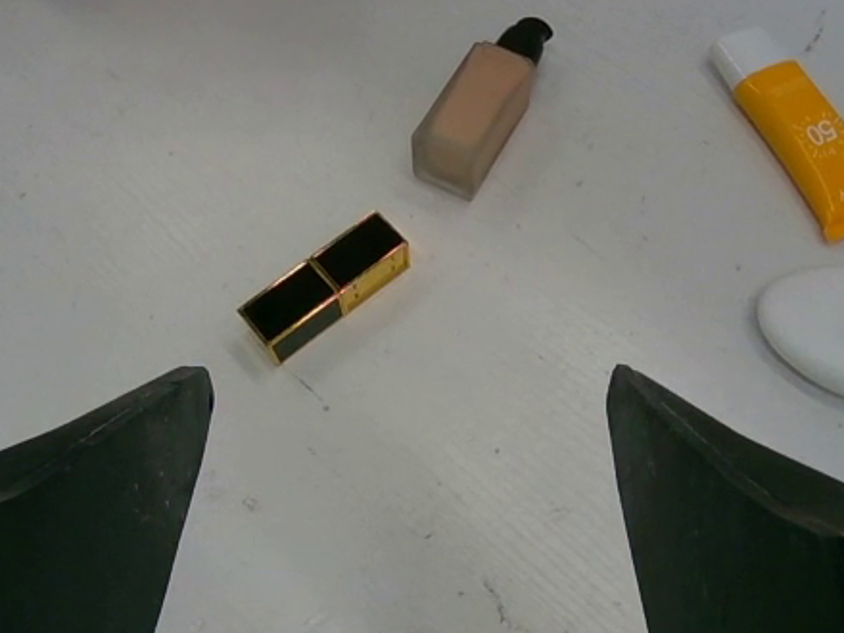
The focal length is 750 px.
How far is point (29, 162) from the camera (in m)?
0.365
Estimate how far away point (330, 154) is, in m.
0.366
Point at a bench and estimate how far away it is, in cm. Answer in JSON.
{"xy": [56, 121], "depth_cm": 37.6}
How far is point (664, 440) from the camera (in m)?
0.116
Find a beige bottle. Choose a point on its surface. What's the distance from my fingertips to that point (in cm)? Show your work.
Where the fingertips would meet: at (408, 388), depth ≈ 14.9 cm
Beige bottle: at (474, 117), depth ≈ 33.9 cm
Ahead = object depth - fingertip depth = 33.9 - 14.9 = 19.0 cm
Right of the fingertips ≈ 2.2 cm
Down from the fingertips ≈ -10.1 cm
Straight-line distance = sqrt(ahead^2 + right^2 + down^2) = sqrt(19.0^2 + 2.2^2 + (-10.1)^2) = 21.6 cm
